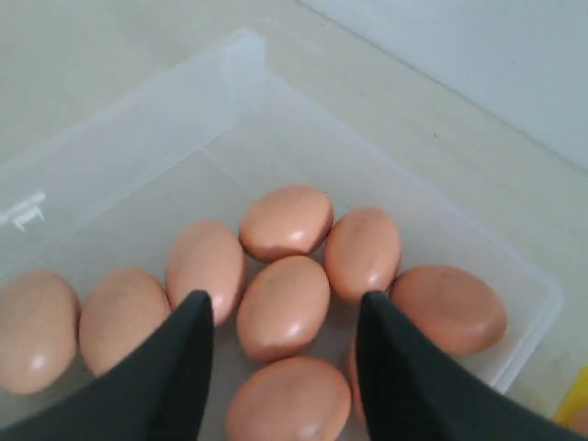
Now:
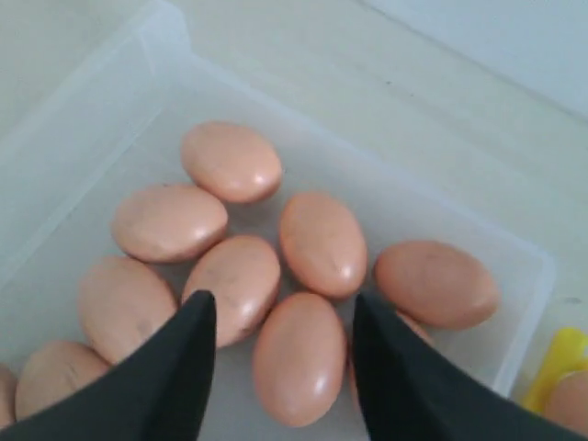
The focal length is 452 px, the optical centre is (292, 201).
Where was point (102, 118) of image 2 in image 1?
[188, 134]
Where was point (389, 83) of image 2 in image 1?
[434, 144]
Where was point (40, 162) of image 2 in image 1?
[132, 159]
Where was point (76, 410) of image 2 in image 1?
on the gripper
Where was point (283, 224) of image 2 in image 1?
[338, 232]
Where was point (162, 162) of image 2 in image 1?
[230, 179]
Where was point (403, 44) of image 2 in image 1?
[449, 117]
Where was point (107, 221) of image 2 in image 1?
[176, 220]
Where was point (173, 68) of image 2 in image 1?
[250, 107]
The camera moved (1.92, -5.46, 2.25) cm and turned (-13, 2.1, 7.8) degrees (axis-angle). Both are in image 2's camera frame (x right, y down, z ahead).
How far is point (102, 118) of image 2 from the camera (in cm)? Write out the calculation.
Match in image 1: (188, 134)
Lens distortion: small
Corrected for the turn = (188, 134) rotated by (13, -2.1, -7.8) degrees = (148, 40)
Disparity in y = 40 - 118 = -78 px
Pixels from centre = 40 - 201 = -161 px
Depth = (focal length * move down - pixels from centre * move ahead) / disparity = (452 * (-5.46) - (-161) * 2.25) / (-78) = (-2467.92 - (-362.25)) / (-78) = -2105.67 / (-78) = 27.0 cm
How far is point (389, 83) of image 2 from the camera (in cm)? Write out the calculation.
Match in image 1: (434, 144)
Lens distortion: small
Corrected for the turn = (434, 144) rotated by (13, -2.1, -7.8) degrees = (407, 17)
Disparity in y = 17 - 83 = -66 px
Pixels from centre = 17 - 201 = -184 px
Depth = (focal length * move down - pixels from centre * move ahead) / disparity = (452 * (-5.46) - (-184) * 2.25) / (-66) = (-2467.92 - (-414)) / (-66) = -2053.92 / (-66) = 31.1 cm
